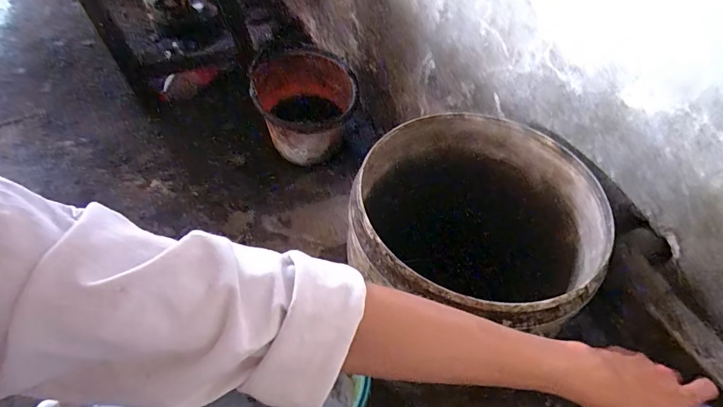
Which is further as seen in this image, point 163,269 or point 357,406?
point 357,406

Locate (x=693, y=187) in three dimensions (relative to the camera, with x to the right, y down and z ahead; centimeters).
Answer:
(35.3, -1.7, 43.6)

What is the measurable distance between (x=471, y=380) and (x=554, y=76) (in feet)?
1.421

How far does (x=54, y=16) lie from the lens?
1509mm

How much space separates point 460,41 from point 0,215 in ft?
2.205

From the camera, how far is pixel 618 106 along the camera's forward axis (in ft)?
1.609

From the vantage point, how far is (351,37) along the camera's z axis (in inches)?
43.45

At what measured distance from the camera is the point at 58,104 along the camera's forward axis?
128.9 centimetres

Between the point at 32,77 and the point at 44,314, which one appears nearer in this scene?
the point at 44,314

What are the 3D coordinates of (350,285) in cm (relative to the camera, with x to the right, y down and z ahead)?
(-0.7, 5.6, 28.0)

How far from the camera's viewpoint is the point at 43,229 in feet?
0.694

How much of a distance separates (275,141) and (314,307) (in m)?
0.844

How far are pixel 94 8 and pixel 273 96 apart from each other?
0.708m

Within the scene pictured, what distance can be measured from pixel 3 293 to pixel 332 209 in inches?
37.05

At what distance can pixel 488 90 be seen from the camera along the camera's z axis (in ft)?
2.325

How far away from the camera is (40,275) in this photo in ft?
0.658

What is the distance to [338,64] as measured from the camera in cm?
104.3

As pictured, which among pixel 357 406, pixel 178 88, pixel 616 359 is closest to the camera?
pixel 616 359

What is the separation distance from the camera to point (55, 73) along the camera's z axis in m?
1.311

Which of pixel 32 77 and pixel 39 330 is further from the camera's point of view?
pixel 32 77

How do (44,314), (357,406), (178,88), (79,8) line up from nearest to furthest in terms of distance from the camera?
1. (44,314)
2. (357,406)
3. (178,88)
4. (79,8)

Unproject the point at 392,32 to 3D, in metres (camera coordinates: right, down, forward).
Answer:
(0.074, -0.405, 0.973)

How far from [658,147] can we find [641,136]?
24 mm
